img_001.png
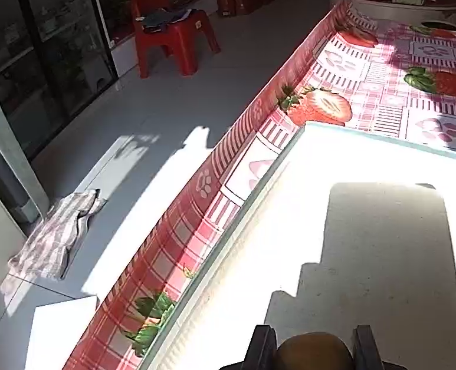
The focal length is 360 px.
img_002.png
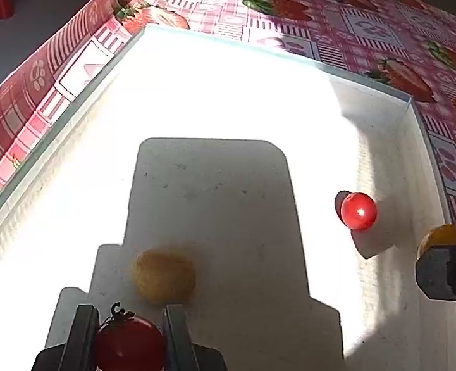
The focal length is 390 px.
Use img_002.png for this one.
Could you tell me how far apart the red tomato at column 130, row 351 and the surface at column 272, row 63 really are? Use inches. Estimated: 8.8 in.
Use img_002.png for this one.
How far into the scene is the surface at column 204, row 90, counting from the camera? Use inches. 10.5 in, roughly.
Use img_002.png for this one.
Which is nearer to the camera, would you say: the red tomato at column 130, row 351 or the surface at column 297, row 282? The red tomato at column 130, row 351.
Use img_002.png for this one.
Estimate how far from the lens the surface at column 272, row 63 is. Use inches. The depth is 10.6 in.
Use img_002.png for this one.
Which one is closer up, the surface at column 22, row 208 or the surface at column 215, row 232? The surface at column 22, row 208 is nearer.
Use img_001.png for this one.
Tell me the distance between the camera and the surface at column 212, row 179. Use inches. Its depth is about 9.9 in.
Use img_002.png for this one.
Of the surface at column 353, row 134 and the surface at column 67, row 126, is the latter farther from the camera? no
